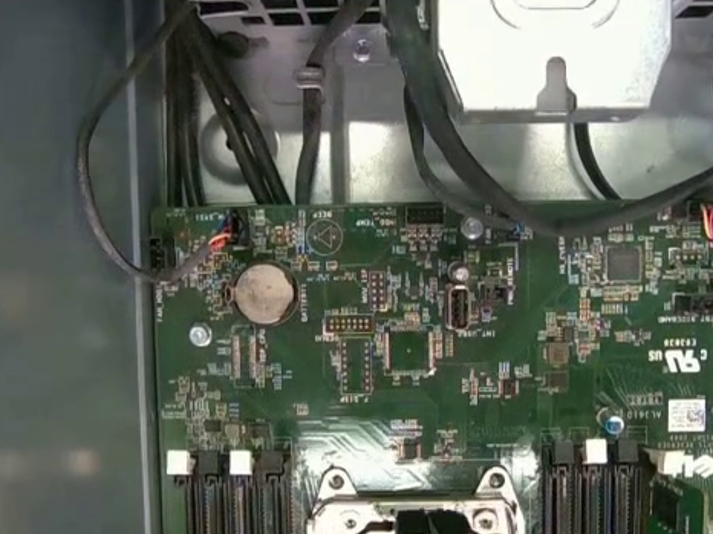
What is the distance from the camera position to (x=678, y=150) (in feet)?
0.707

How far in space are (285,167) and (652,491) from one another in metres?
0.170

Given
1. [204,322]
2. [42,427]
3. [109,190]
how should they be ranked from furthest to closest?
[204,322], [109,190], [42,427]

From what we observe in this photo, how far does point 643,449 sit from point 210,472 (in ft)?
0.473

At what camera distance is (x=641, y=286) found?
0.203 meters

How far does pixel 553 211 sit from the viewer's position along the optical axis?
0.672ft

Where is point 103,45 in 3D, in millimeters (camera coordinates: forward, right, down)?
(190, -76, -66)

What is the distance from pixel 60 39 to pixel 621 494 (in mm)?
221

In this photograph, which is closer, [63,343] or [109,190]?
[63,343]

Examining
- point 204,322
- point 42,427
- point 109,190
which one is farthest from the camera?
point 204,322

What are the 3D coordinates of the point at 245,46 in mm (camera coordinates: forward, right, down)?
(227, -40, -80)

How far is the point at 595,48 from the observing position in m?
0.124

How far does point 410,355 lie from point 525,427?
0.047 m

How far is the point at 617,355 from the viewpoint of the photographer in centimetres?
20.3

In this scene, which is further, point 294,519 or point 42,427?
point 294,519

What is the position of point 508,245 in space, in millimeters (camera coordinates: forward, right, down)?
(206, 52, -7)

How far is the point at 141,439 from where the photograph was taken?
20.7 cm

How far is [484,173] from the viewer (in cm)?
15.5

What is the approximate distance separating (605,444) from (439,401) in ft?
0.182

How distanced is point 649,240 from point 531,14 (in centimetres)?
10.9

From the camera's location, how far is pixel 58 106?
166 millimetres

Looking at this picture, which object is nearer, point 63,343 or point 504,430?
point 63,343

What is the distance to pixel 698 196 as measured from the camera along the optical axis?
7.76 inches
